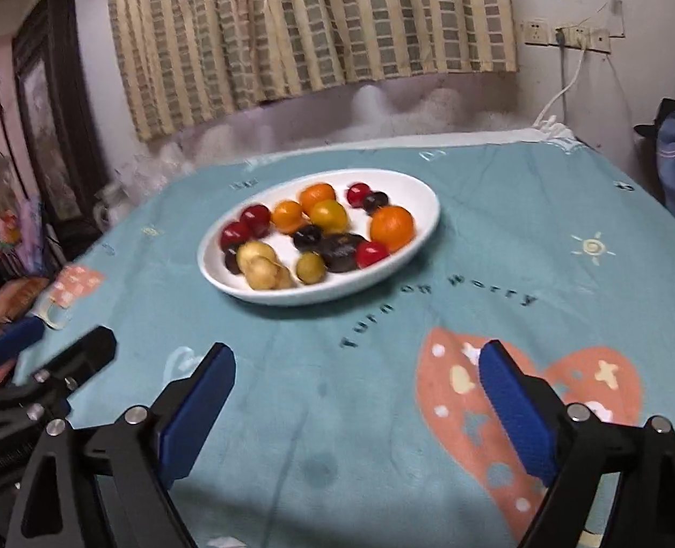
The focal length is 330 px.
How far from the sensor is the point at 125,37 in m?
0.89

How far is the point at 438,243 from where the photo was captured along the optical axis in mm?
304

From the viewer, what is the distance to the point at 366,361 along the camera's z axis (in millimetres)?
221

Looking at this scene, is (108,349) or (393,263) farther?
(393,263)

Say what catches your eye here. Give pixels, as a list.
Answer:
- white oval plate (420, 227)

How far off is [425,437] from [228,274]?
0.24 metres

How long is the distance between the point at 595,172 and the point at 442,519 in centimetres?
44.3

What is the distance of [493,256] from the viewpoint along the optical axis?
0.885 feet

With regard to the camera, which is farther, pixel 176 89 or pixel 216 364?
pixel 176 89

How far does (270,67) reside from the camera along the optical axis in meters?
0.85

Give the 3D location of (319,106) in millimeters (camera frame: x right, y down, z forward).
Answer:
(-70, -578, 1037)

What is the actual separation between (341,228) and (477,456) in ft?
0.85

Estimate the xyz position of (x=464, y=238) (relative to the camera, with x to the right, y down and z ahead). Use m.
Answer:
(0.122, -0.034, 0.299)

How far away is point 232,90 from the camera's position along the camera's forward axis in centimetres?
94.5

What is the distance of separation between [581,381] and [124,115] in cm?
173.8

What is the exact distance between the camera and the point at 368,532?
0.418 ft

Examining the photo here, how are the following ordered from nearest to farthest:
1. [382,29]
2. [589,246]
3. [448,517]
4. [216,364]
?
[216,364] < [448,517] < [589,246] < [382,29]

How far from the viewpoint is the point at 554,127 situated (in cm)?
47.3
